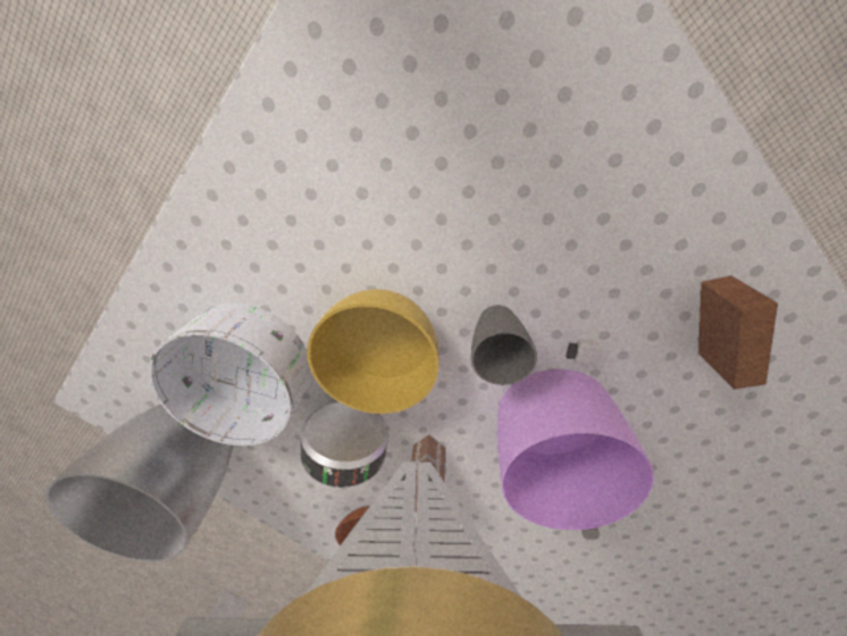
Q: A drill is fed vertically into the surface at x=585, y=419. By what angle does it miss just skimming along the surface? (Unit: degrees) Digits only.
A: 1
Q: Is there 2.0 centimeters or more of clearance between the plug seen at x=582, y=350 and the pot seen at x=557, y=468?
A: Nope
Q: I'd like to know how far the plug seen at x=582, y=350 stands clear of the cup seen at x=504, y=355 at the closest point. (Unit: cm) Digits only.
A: 5.0
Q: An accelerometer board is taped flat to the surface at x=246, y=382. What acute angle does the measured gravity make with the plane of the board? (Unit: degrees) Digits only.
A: 90
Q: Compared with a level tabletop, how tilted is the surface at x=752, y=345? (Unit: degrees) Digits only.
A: 0
